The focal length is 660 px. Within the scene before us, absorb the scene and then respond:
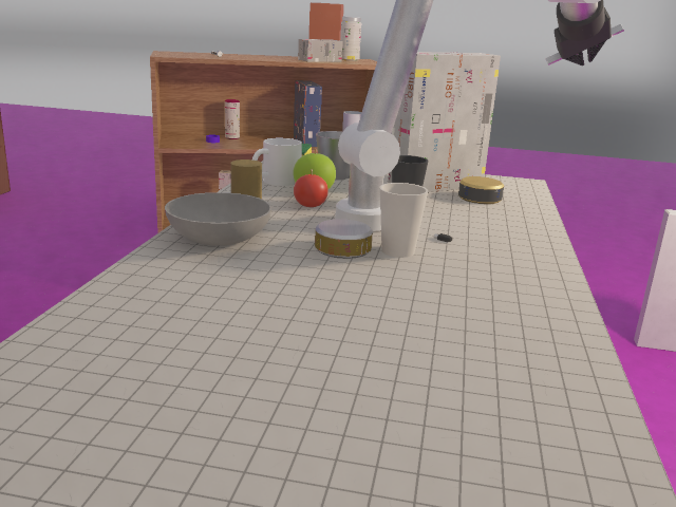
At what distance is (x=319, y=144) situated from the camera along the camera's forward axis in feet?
4.443

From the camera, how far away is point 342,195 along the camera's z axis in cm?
126.1

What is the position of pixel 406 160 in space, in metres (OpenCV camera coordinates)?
(0.126, -0.173, 1.217)

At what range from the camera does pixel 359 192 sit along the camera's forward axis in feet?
3.471

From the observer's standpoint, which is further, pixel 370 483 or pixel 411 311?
pixel 411 311

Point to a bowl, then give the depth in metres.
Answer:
[218,212], 1.054 metres

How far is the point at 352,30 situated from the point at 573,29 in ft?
4.345

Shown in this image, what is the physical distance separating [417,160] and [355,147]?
223 millimetres

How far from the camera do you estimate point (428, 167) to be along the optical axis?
1295mm

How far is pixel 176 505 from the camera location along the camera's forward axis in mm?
472

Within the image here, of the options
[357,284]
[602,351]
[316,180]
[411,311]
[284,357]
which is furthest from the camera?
[316,180]

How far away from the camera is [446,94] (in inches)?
49.51

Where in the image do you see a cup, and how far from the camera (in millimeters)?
(400, 218), 938 millimeters

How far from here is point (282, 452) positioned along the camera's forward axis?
534 mm

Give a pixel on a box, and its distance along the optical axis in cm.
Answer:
[448, 115], 127.7 cm

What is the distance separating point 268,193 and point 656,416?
1.351 m

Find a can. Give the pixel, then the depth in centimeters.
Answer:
(343, 239), 93.5 centimeters

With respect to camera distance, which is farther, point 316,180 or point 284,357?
point 316,180

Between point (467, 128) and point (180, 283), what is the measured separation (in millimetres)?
719

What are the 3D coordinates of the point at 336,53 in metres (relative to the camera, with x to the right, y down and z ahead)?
(-0.005, -0.671, 2.208)

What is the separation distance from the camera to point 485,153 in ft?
4.453
